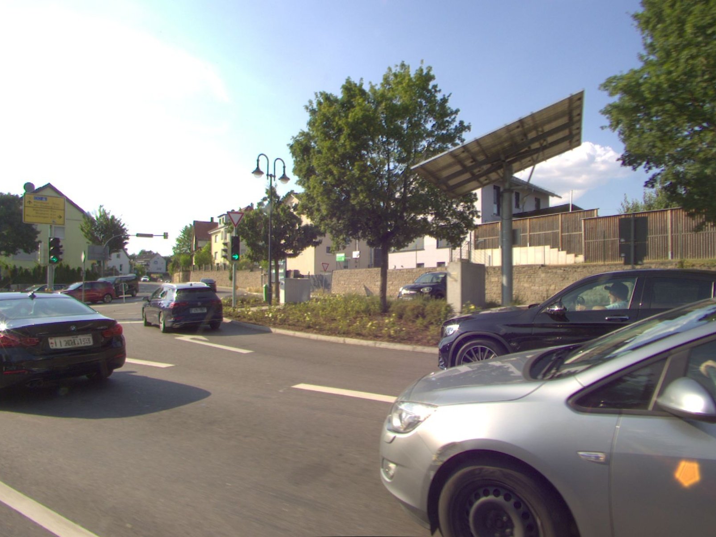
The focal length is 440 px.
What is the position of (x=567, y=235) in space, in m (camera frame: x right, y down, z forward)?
(12.73, -1.90, 26.48)

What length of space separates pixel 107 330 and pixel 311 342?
5.38m

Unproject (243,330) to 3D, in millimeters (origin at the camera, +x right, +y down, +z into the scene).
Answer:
(-3523, 1845, 13522)

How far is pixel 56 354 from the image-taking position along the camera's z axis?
5555 millimetres

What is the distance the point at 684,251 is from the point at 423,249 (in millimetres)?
19324

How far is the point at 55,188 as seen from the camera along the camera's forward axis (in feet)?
186

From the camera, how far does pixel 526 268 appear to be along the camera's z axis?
2536 cm

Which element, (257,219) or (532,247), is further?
(532,247)

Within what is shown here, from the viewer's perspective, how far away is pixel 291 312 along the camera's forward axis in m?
16.0

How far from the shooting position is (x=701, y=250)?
20.9 meters

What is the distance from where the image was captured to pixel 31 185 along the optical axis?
59936mm

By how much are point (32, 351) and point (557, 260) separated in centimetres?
2652

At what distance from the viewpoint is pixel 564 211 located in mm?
30870

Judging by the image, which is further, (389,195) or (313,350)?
(389,195)

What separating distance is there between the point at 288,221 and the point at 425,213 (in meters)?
11.6

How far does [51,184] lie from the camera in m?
56.4

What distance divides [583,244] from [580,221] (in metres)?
1.58

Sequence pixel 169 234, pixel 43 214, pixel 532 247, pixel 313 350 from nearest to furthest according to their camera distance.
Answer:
pixel 313 350
pixel 43 214
pixel 532 247
pixel 169 234

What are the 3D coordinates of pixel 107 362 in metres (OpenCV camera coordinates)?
(-3.41, 1.23, 6.02)

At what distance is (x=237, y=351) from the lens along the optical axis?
9.74m

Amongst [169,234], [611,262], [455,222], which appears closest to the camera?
[455,222]

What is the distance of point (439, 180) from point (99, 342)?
29.1 feet

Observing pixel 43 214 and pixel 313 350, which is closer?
pixel 313 350
